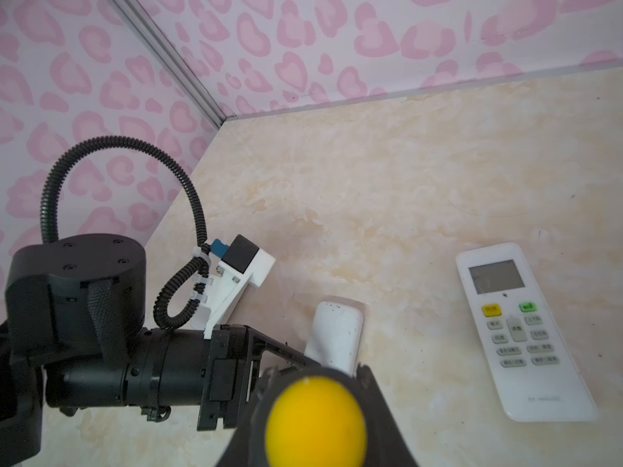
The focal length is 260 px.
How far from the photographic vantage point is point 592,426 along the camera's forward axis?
0.181m

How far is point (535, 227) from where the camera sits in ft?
0.834

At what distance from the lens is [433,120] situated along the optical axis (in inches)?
14.75

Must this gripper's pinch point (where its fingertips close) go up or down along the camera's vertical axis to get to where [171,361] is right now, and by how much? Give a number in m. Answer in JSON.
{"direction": "down", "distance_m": 0.043}

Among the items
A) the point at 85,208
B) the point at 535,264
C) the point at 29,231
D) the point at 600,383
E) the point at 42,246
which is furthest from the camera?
the point at 85,208

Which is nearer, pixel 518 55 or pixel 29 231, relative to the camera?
pixel 518 55

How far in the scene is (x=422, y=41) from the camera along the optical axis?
1.272ft

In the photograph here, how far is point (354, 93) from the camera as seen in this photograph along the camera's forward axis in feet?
1.656

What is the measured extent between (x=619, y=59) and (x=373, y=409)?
492 mm

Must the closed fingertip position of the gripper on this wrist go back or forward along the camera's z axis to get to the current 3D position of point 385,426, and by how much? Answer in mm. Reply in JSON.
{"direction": "back", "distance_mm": 28}

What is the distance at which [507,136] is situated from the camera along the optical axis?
31.3 cm

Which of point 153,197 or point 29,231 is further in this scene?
point 153,197

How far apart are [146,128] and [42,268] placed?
565 millimetres

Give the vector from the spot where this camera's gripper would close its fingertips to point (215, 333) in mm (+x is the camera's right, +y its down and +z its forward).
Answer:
(-74, 22, 110)

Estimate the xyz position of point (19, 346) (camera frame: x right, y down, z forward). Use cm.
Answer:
(-17.3, 6.3, 15.6)

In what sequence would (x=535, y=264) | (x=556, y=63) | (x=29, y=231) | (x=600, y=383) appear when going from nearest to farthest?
(x=600, y=383)
(x=535, y=264)
(x=556, y=63)
(x=29, y=231)

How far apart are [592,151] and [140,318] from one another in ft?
1.449

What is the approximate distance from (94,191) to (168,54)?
327 mm

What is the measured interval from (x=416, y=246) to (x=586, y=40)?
317 mm

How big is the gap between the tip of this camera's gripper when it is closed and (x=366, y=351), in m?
0.194

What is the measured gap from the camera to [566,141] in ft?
0.917

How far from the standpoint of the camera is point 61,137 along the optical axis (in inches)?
19.59

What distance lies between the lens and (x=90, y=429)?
384 mm

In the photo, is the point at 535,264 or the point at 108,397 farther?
the point at 535,264

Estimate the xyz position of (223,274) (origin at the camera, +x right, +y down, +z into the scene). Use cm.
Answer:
(-8.4, 3.7, 25.2)

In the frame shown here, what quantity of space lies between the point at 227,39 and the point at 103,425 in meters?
0.652

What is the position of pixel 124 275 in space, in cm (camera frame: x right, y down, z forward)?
(-12.0, 2.5, 16.9)
